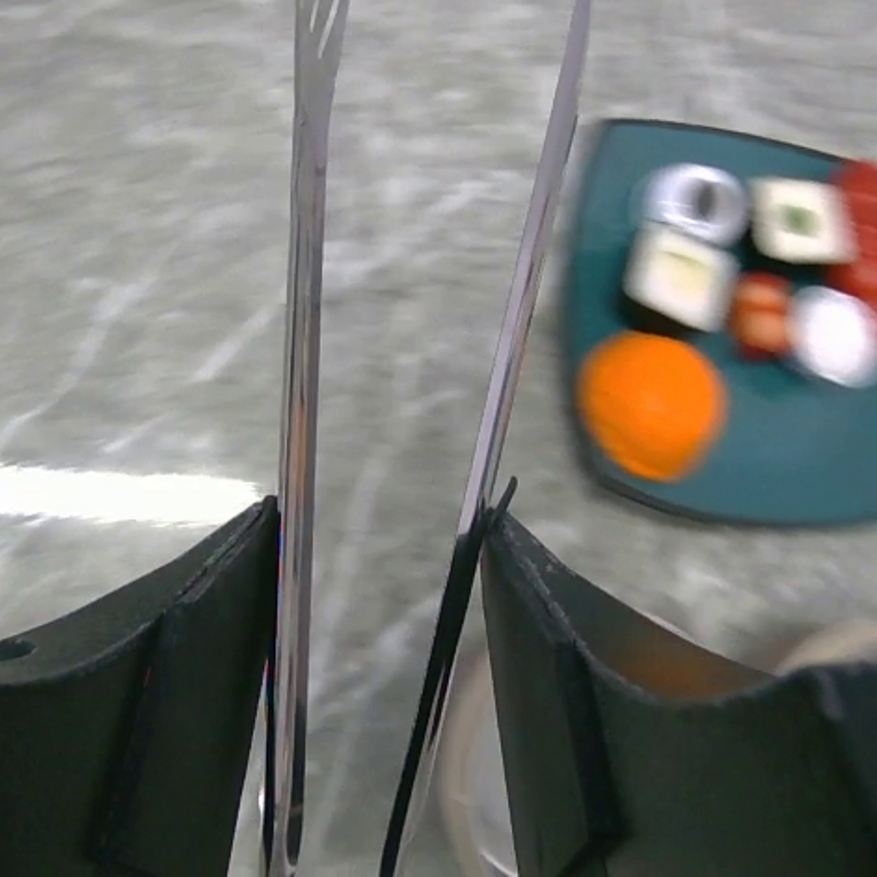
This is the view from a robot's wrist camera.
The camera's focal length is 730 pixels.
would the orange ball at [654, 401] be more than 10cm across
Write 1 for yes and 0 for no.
0
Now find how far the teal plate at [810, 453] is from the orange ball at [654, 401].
9.8cm
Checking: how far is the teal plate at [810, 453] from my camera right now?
32.9cm
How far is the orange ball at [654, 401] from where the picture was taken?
28.7cm
